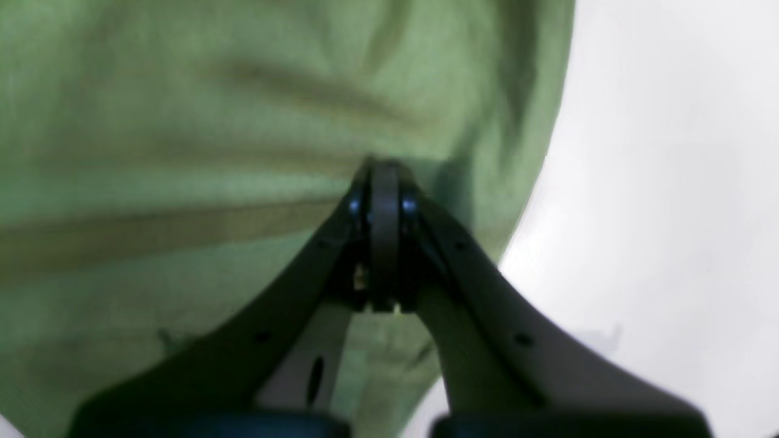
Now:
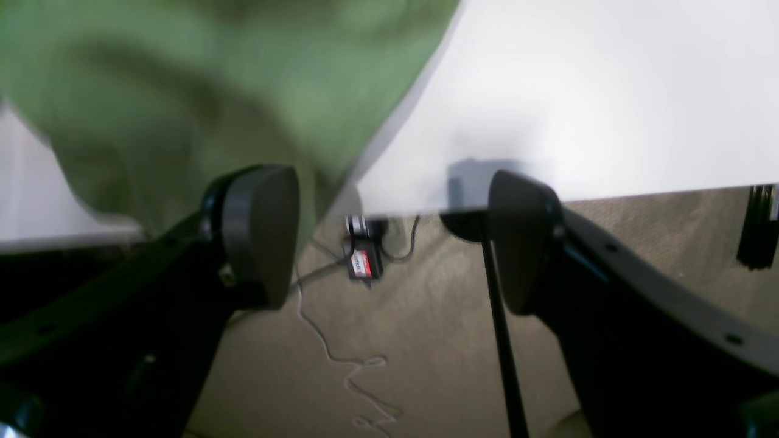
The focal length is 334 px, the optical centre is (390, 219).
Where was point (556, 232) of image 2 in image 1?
on the gripper
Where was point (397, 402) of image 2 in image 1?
out of view
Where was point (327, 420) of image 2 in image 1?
out of view
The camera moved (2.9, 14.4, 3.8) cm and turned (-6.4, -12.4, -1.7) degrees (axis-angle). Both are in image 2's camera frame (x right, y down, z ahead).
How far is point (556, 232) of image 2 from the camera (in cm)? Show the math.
Match in image 1: it moves with the camera, so can't triangulate
Depth ≈ 7.1 cm
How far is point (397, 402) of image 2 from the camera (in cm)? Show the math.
Match in image 1: out of view, so can't triangulate
Depth ≈ 119.5 cm
